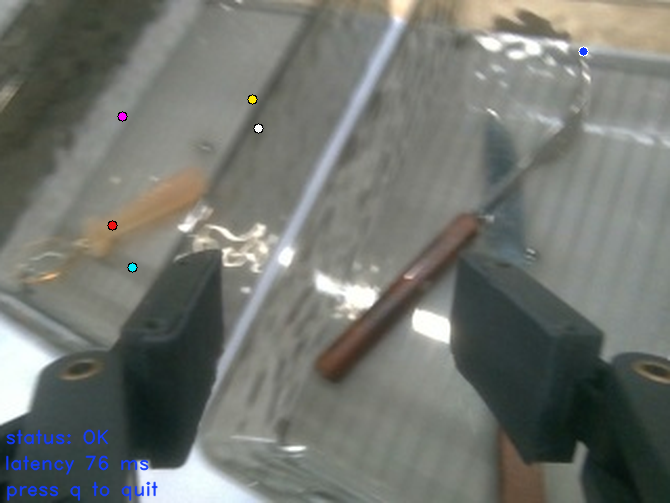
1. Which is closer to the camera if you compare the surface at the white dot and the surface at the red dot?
The surface at the white dot
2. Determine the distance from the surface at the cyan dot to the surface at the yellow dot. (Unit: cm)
13.0cm
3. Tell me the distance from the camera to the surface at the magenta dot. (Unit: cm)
30.2cm
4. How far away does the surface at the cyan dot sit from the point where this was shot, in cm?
26.0cm
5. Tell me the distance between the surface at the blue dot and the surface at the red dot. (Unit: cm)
28.4cm
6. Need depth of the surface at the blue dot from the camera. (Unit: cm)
25.8cm
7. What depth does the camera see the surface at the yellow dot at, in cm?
29.1cm
